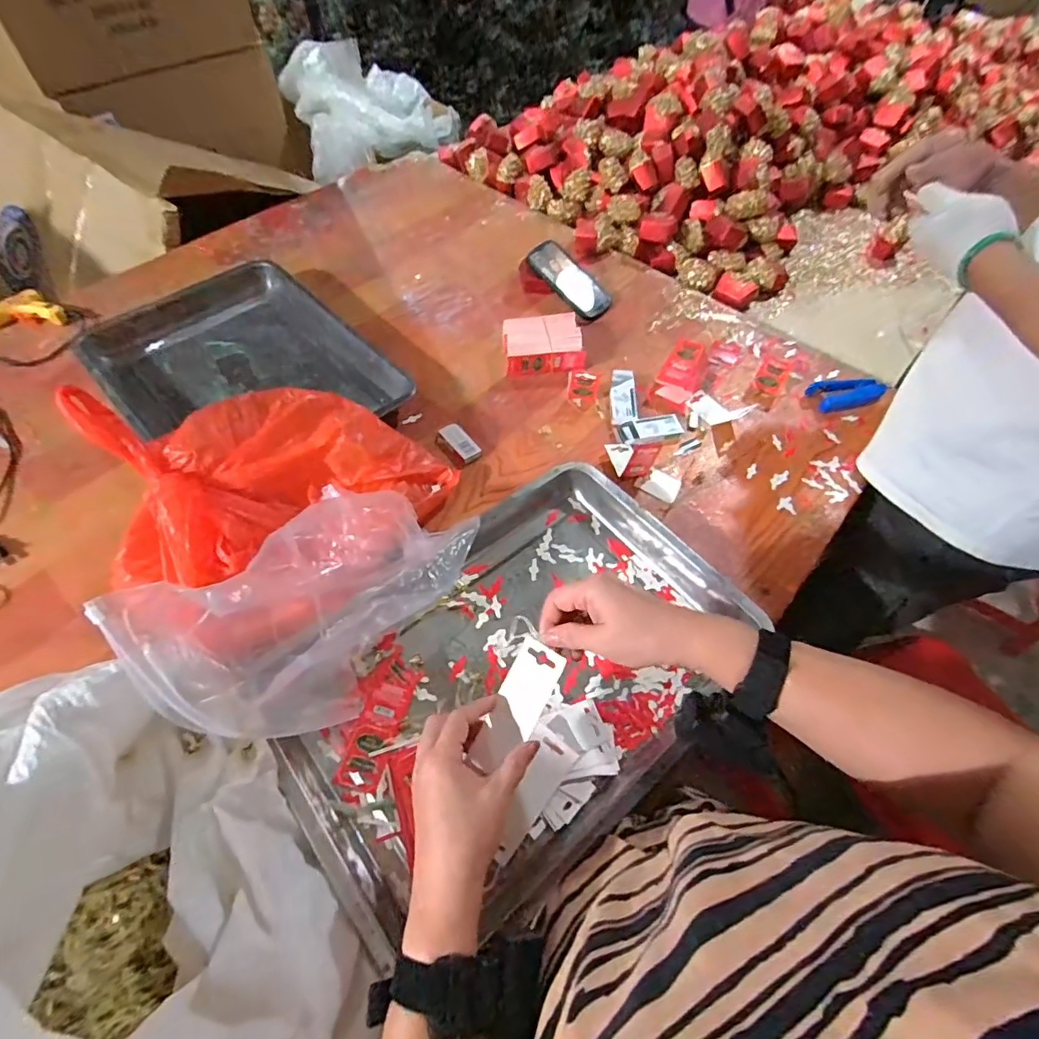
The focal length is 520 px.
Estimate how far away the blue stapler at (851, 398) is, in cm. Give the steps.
Edge pixels: (806, 398), (888, 387)
Physical size ≈ 13.3 cm
Size in pixels = √((888 − 806)² + (398 − 387)²) = 83 px
Depth = focal length × physical size ÷ size in pixels = 520 × 13.3 ÷ 83 = 83.3 cm
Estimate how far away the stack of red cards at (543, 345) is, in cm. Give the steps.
Edge pixels: (503, 350), (582, 341)
Physical size ≈ 13.1 cm
Size in pixels = √((582 − 503)² + (350 − 341)²) = 80 px
Depth = focal length × physical size ÷ size in pixels = 520 × 13.1 ÷ 80 = 85.2 cm
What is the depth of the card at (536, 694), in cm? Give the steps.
Edge pixels: (563, 656), (521, 740)
Physical size ≈ 7.7 cm
Size in pixels = √((563 − 521)² + (740 − 656)²) = 94 px
Depth = focal length × physical size ÷ size in pixels = 520 × 7.7 ÷ 94 = 42.6 cm
